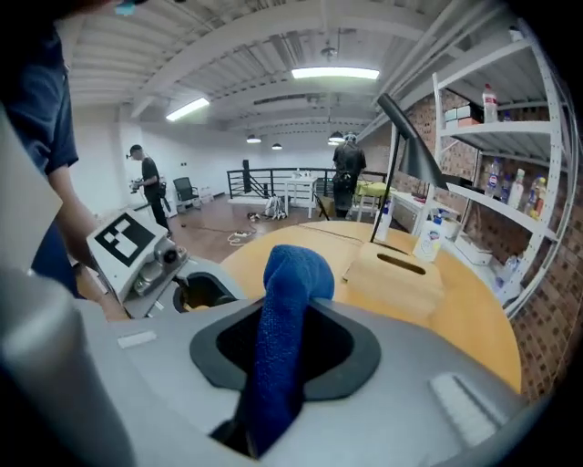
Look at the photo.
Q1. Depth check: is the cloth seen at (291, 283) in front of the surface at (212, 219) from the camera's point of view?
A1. yep

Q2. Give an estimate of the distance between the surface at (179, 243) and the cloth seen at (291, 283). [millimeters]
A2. I'd say 2649 mm.

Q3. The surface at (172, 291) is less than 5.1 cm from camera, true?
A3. nope

